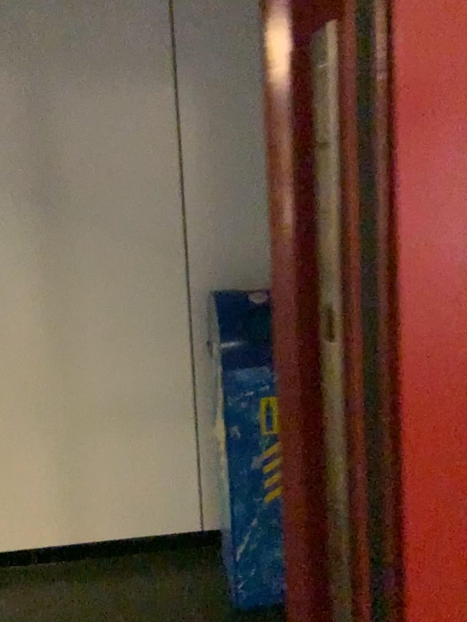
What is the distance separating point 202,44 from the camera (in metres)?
2.86

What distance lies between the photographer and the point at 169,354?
9.98 ft

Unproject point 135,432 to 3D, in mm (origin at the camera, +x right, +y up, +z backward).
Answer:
(-377, -466, -3089)

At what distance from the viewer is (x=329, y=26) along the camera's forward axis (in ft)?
0.93

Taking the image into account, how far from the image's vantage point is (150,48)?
2.83m

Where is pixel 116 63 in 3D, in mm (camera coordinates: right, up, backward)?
(-418, 889, -2829)

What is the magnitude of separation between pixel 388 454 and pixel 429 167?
4.2 inches

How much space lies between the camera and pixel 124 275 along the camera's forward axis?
297cm

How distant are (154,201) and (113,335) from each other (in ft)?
1.73

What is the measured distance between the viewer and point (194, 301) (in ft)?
9.93

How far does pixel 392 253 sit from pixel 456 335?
0.13 ft

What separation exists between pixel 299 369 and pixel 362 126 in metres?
0.11

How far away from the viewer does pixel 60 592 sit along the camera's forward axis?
2911mm

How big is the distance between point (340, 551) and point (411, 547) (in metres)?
0.03

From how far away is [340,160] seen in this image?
11.8 inches

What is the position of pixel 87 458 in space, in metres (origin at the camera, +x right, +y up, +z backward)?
(-0.56, -0.57, -3.09)

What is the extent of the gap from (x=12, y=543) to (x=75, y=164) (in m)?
1.48

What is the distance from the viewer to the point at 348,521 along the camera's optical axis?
0.33 metres
